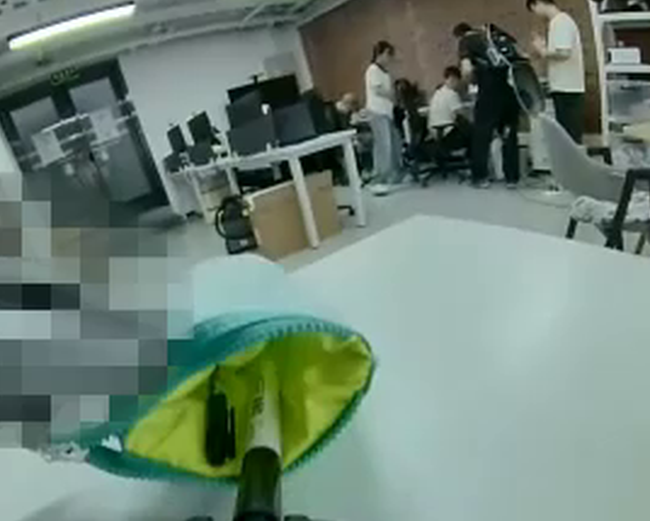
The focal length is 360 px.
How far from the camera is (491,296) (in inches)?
11.57

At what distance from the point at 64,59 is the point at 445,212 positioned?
4439 mm

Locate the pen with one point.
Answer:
[251,456]

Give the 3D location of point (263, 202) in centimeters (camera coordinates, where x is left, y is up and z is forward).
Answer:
(43.0, 42.2, 262.6)

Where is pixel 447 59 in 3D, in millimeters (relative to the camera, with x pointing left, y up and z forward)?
(-1538, 2478, 4442)

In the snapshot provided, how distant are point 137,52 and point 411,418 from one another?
609.1cm

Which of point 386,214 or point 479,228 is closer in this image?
point 479,228

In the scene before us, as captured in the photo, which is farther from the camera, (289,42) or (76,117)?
(289,42)

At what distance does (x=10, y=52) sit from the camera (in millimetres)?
2883

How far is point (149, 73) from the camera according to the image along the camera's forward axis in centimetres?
482.6

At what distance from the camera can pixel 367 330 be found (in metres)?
0.279

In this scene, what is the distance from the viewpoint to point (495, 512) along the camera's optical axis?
12.9cm

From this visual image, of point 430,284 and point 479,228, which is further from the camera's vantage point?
point 479,228

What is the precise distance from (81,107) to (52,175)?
1052 millimetres

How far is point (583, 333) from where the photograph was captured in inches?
9.02

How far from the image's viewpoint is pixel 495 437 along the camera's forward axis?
16.7cm

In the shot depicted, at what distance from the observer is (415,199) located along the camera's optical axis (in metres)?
3.594

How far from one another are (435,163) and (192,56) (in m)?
3.787
